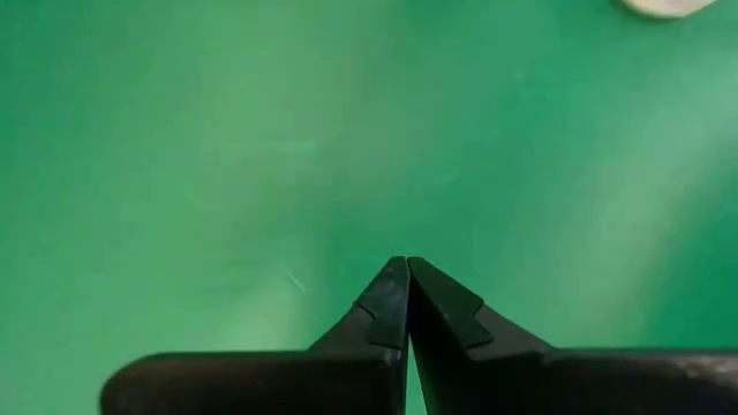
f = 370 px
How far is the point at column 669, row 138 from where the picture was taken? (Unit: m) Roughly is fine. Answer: Approx. 0.20 metres.
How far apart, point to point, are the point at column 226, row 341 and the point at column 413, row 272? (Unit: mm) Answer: Approx. 113 millimetres.
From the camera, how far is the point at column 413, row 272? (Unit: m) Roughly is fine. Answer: Approx. 0.09 metres.
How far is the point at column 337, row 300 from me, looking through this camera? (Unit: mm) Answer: Approx. 173 millimetres.
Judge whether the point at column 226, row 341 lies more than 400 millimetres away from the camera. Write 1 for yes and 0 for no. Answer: 0
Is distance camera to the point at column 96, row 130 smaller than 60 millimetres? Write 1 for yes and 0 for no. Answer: 0
